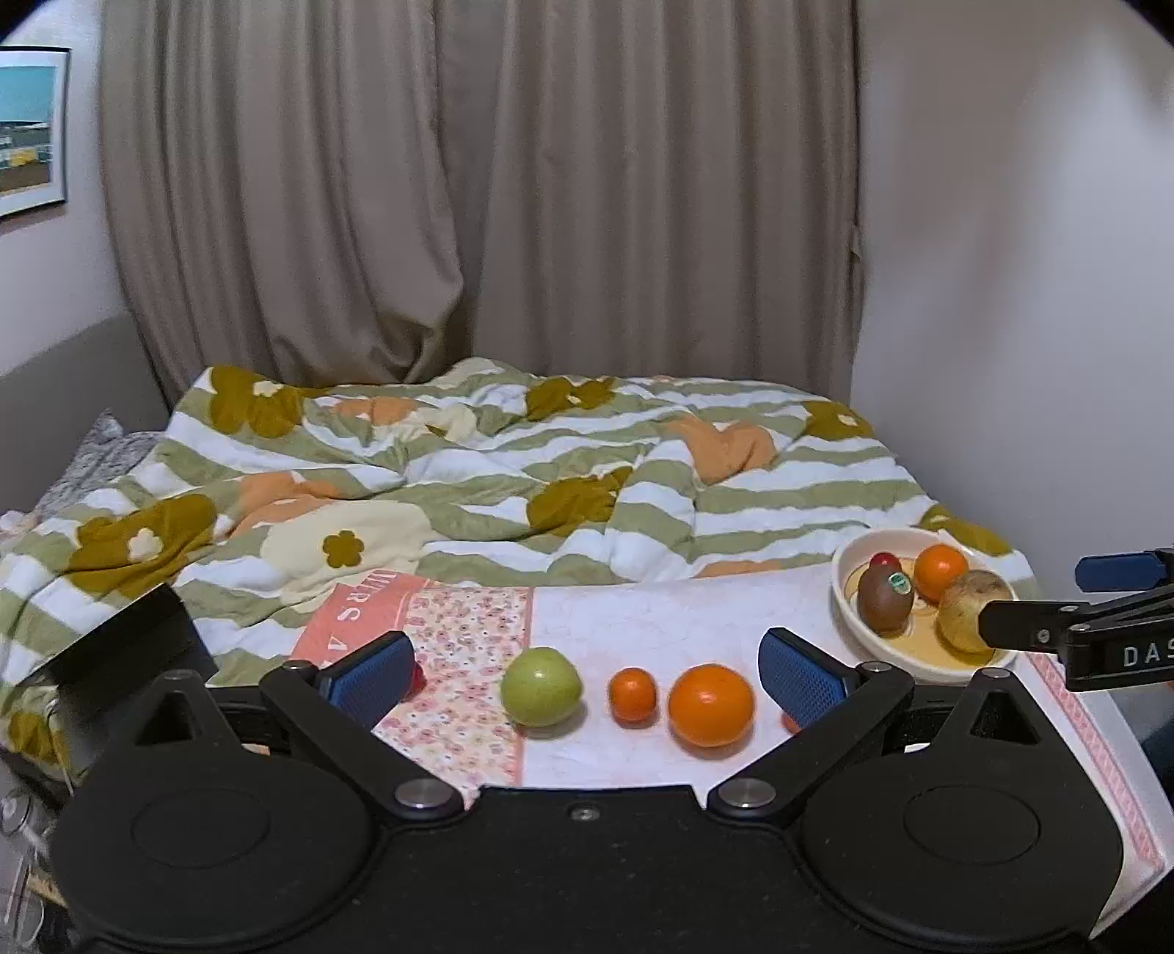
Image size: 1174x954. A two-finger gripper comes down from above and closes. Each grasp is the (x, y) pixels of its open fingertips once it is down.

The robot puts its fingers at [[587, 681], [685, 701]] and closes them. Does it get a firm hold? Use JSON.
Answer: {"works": false, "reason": "blocked"}

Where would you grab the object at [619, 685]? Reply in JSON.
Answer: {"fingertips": [[595, 713], [662, 689]]}

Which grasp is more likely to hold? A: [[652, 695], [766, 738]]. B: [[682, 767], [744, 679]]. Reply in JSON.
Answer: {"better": "B", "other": "blocked"}

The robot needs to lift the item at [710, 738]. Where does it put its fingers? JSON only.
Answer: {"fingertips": [[660, 685], [764, 743]]}

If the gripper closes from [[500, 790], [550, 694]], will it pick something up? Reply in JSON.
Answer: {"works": false, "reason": "finger_hits_object"}

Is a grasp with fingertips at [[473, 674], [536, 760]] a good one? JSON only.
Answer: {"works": false, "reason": "slips"}

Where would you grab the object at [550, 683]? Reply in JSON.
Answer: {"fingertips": [[487, 705], [598, 694]]}

